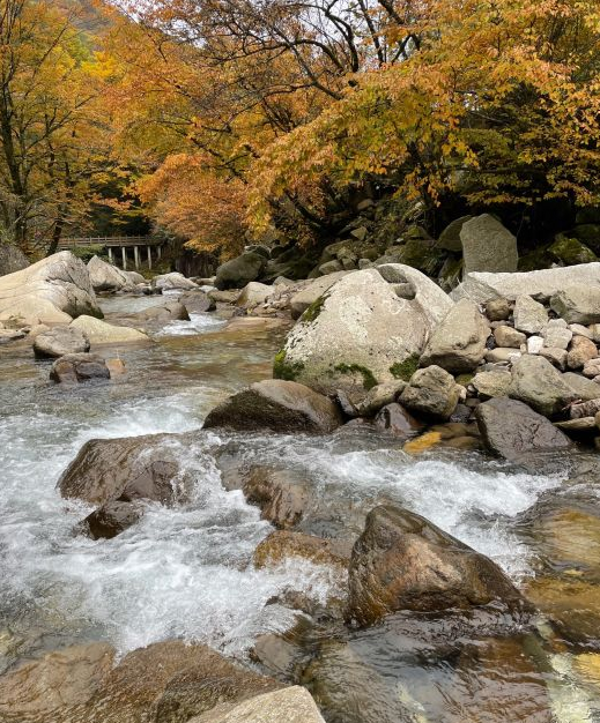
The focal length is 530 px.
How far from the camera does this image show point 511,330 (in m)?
6.93

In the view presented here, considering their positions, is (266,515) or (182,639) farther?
(266,515)

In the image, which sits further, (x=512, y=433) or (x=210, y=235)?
(x=210, y=235)

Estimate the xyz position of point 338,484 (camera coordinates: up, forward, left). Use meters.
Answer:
(-1.10, 4.79, -0.34)

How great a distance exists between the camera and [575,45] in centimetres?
932

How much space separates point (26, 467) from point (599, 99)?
8722 mm

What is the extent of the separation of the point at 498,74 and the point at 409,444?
5.83m

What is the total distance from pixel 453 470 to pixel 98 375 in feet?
19.0

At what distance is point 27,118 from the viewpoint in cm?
1800

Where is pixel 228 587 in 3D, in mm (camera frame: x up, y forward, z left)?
(-1451, 3428, 460)

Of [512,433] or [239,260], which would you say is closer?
[512,433]

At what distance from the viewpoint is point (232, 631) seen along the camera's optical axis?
9.94ft

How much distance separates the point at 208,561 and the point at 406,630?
1489mm

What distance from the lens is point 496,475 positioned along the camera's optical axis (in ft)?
16.0

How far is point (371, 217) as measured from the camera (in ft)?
57.4

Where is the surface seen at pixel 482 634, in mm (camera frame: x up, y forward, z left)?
(-1440, 2812, -962)

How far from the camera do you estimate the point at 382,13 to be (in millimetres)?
12047

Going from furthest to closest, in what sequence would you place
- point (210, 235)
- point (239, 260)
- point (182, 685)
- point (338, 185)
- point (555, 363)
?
1. point (210, 235)
2. point (239, 260)
3. point (338, 185)
4. point (555, 363)
5. point (182, 685)

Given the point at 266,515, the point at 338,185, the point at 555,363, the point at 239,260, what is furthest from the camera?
the point at 239,260

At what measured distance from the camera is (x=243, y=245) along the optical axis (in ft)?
90.0

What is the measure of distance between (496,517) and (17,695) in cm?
336

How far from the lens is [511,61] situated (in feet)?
25.4

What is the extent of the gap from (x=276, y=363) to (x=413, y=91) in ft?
15.5
